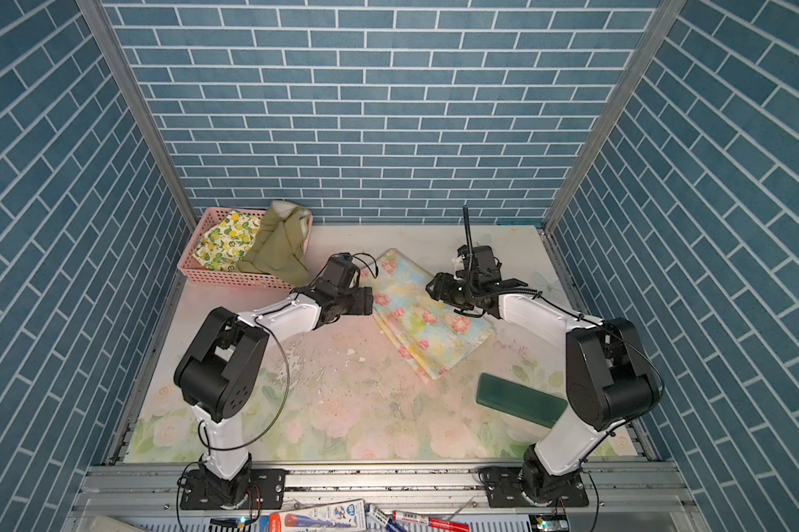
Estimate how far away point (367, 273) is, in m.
0.803
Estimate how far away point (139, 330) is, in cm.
96.3
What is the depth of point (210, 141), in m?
1.038
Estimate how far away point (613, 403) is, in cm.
48.0
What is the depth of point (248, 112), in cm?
97.4
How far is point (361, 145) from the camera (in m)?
1.049
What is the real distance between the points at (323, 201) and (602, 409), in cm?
93.7
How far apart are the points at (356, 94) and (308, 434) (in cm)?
81.8
